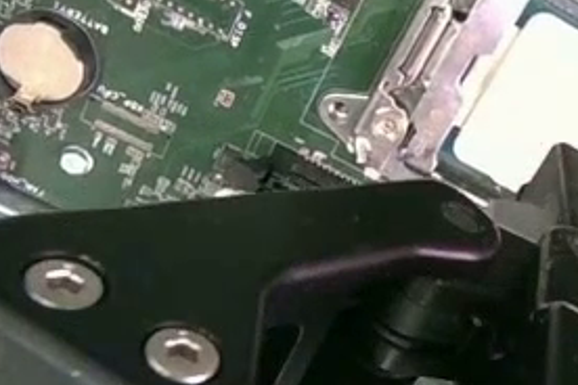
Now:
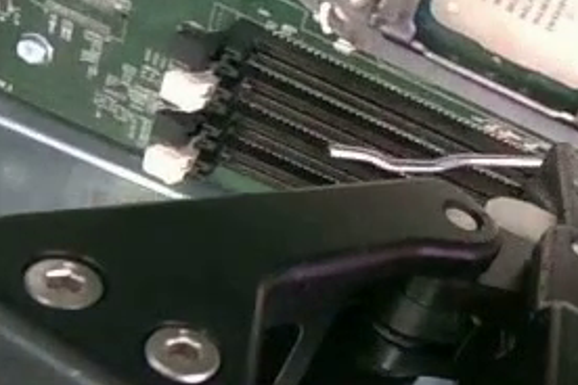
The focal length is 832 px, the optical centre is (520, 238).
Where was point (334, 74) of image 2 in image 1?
hidden
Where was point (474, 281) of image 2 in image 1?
on the gripper
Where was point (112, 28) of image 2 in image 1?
[153, 146]
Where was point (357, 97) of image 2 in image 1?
hidden
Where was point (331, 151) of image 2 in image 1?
hidden
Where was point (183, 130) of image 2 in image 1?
hidden
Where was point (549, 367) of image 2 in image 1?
on the gripper
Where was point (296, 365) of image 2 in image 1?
on the gripper
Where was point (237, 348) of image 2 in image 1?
on the gripper
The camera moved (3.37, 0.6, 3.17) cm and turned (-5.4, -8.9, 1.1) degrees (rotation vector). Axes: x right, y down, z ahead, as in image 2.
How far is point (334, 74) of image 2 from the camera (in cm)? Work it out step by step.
Same point in image 1: hidden, so can't triangulate
Depth ≈ 19.0 cm
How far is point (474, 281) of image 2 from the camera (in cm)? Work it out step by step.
Same point in image 1: it moves with the camera, so can't triangulate
Depth ≈ 10.9 cm
